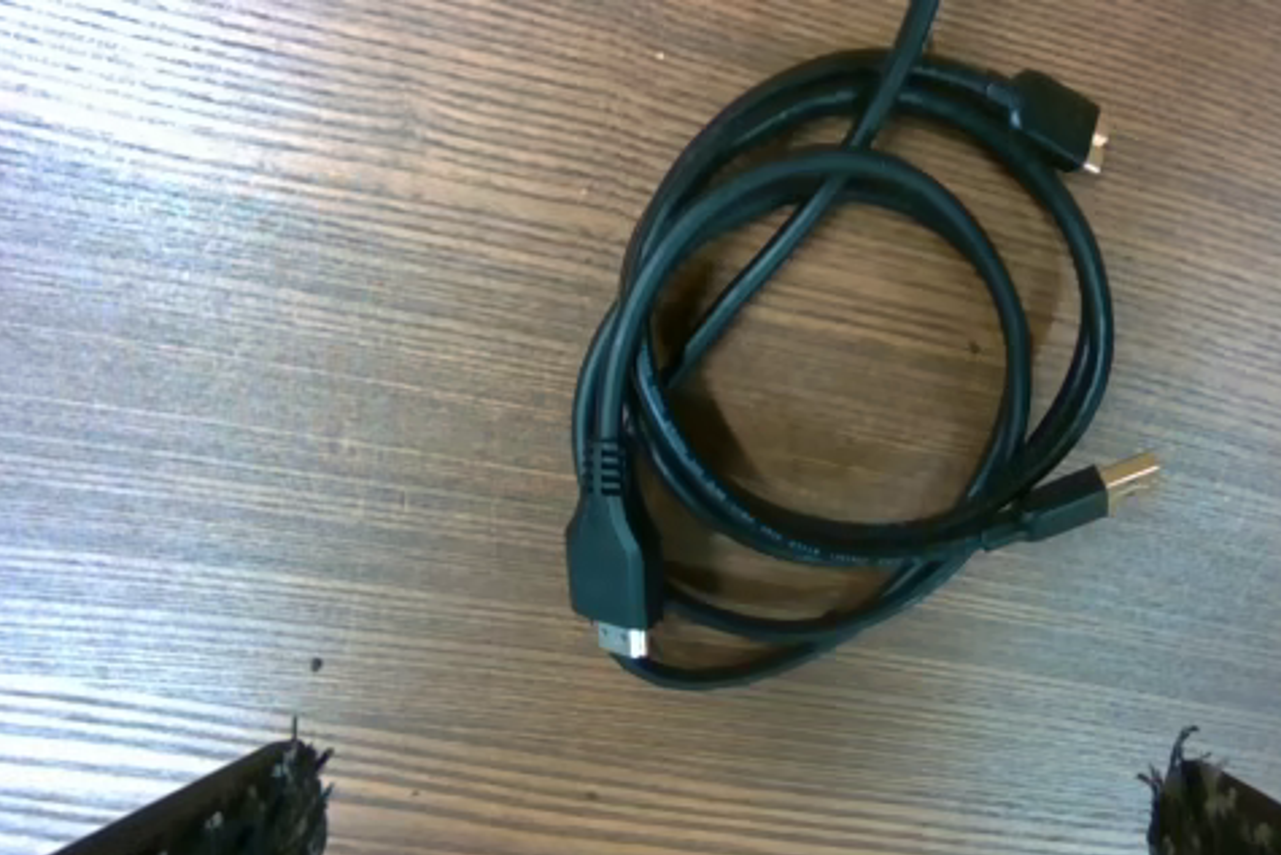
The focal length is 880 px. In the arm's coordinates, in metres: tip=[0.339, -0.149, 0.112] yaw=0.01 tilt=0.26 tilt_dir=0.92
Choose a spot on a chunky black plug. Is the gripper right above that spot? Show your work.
Chunky black plug: pixel (610, 565)
Spot straight below the gripper: (665, 500)
Error right in the image: about -0.014 m
Error up in the image: about -0.006 m
Image right, in the arm's axes = (cos(yaw), sin(yaw)) = (cos(0.01), sin(0.01)) = (1.000, 0.010)
Image up, in the arm's axes = (-sin(yaw), cos(yaw)) = (-0.010, 1.000)
Move = error right * image right + error up * image up = -0.014 * (1.000, 0.010) + (-0.006) * (-0.010, 1.000) = (-0.014, -0.006) m
Goal = tip + move = (0.339, -0.149) + (-0.014, -0.006) = (0.325, -0.155) m
Length of the move = sqrt((-0.014)^2 + (-0.006)^2) = 0.015 m
Lined up (within 0.02 m)? 0.015 < 0.02, so yes
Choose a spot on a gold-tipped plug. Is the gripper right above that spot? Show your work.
Gold-tipped plug: pixel (1117, 486)
Spot straight below the gripper: (665, 500)
Error right in the image: about 0.097 m
Error up in the image: about 0.009 m
Image right, in the arm's axes = (cos(yaw), sin(yaw)) = (cos(0.01), sin(0.01)) = (1.000, 0.010)
Image up, in the arm's axes = (-sin(yaw), cos(yaw)) = (-0.010, 1.000)
Move = error right * image right + error up * image up = 0.097 * (1.000, 0.010) + 0.009 * (-0.010, 1.000) = (0.097, 0.010) m
Goal = tip + move = (0.339, -0.149) + (0.097, 0.010) = (0.436, -0.139) m
Length of the move = sqrt(0.097^2 + 0.010^2) = 0.098 m
Lined up (within 0.02 m)? 0.098 >= 0.02, so no
